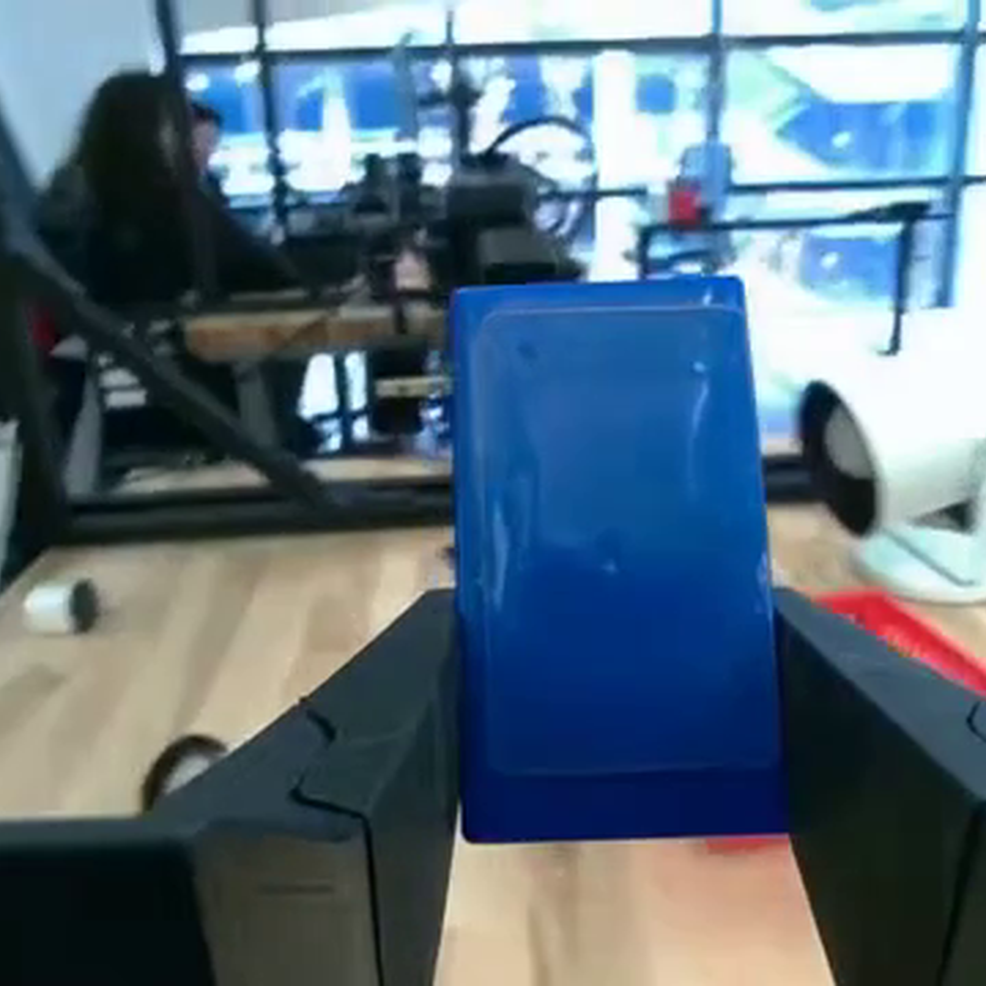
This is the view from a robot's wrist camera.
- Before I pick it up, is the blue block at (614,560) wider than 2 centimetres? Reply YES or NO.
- YES
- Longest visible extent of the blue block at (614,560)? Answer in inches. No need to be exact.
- 2 inches, roughly.
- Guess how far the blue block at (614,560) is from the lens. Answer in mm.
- It's 93 millimetres away.
